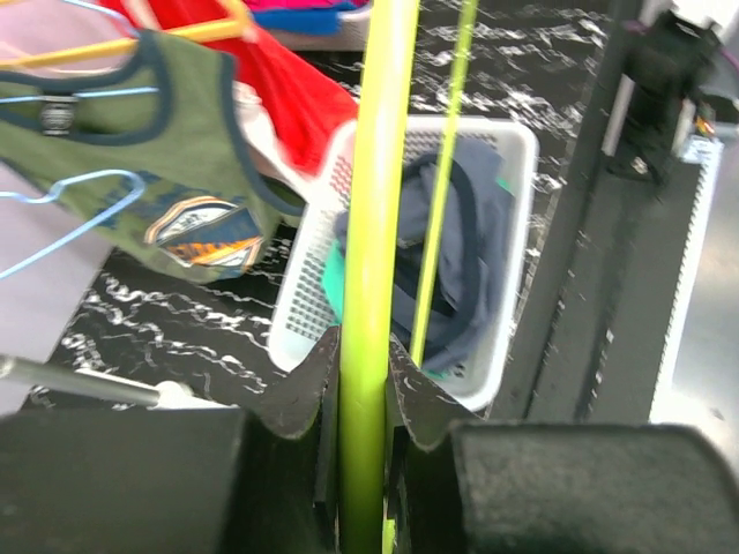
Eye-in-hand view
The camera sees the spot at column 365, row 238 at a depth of 10 cm.
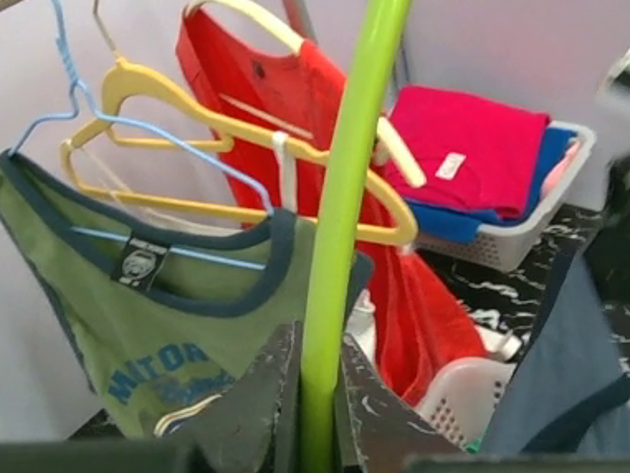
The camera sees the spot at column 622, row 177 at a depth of 40 cm.
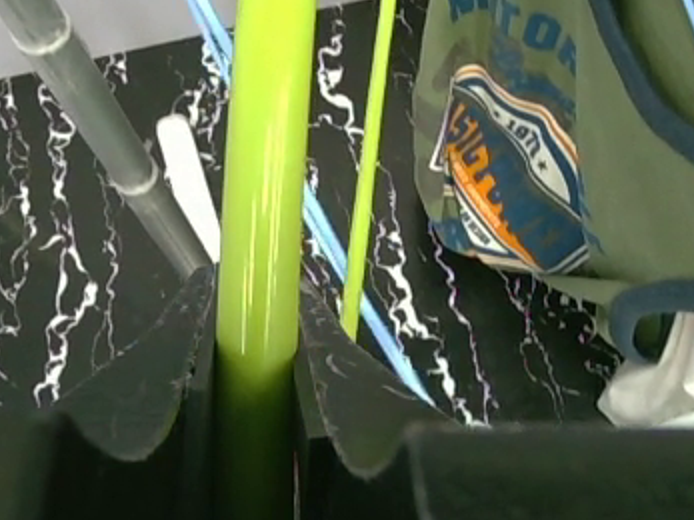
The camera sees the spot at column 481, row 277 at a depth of 62 cm.
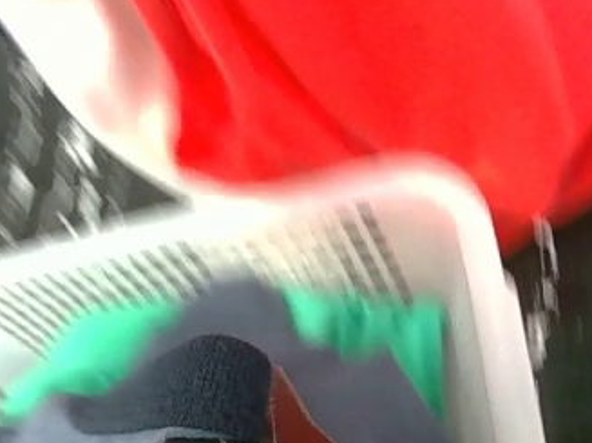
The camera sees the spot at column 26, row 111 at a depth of 58 cm.
